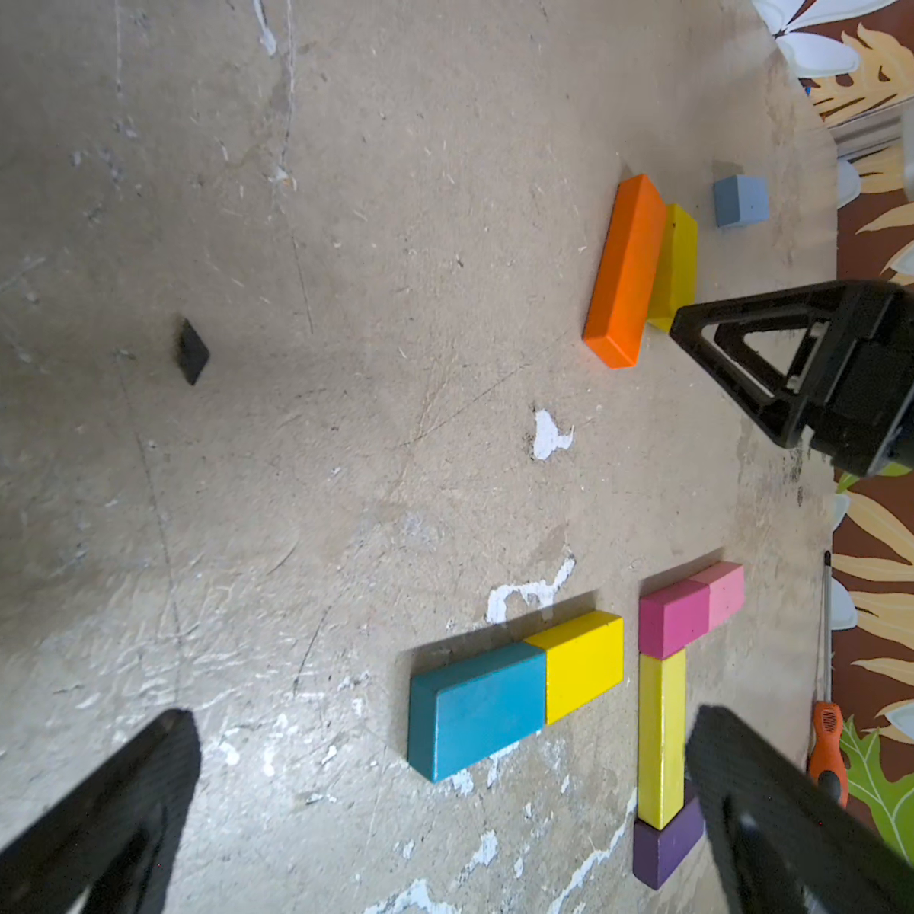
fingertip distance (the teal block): 10 centimeters
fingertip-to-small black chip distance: 11 centimeters
